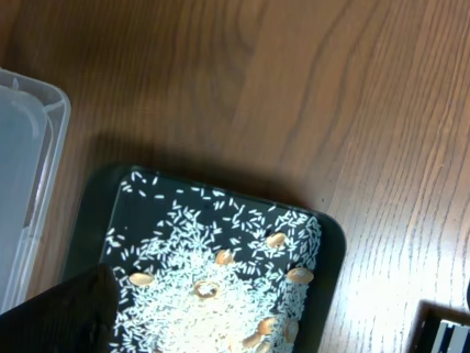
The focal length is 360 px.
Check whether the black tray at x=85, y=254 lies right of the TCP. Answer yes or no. No
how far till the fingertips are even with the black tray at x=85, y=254 5.9 in
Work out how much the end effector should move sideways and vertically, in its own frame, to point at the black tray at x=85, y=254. Left by 6.2 in; down by 4.3 in
